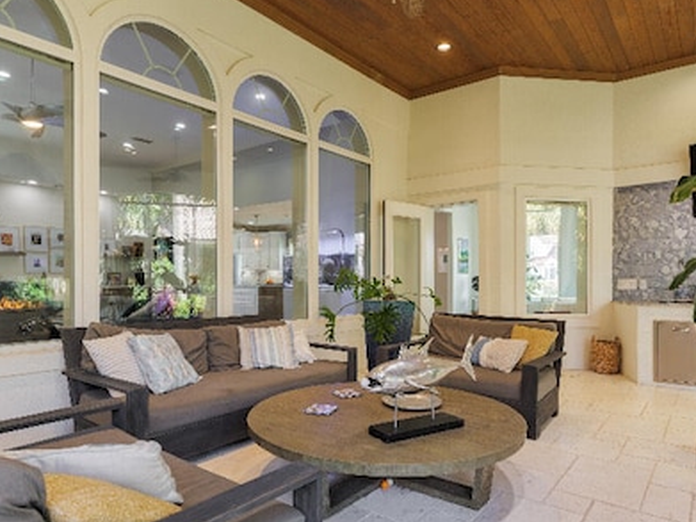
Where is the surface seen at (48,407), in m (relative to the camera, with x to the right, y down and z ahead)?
(-2.07, 1.02, 3.49)

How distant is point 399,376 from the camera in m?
2.65

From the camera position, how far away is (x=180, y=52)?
14.9 feet

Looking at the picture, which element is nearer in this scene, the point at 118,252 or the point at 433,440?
the point at 433,440

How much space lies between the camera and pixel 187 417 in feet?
9.99

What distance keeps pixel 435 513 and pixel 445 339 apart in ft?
7.30

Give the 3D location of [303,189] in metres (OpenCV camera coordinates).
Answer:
(-0.49, -0.80, 5.71)

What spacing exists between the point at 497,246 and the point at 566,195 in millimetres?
1107

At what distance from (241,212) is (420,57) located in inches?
116

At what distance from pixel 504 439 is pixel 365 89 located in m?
5.19

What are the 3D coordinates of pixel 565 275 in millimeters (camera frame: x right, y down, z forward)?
(2851, 195, 6364)

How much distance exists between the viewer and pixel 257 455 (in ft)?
10.7

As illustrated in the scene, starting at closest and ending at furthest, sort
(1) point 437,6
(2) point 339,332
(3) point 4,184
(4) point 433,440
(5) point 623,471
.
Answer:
(4) point 433,440
(5) point 623,471
(3) point 4,184
(1) point 437,6
(2) point 339,332

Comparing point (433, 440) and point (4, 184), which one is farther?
point (4, 184)

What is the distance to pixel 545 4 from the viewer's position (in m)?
4.80

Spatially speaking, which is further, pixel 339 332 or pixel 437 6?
pixel 339 332

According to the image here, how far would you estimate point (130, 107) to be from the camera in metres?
4.31

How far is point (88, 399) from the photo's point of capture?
321cm

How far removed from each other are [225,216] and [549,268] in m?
4.14

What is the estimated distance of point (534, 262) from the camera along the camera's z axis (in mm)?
6319

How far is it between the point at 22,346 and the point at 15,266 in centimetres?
65

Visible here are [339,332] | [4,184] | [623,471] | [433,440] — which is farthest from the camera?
[339,332]

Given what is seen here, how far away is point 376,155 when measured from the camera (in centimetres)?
662
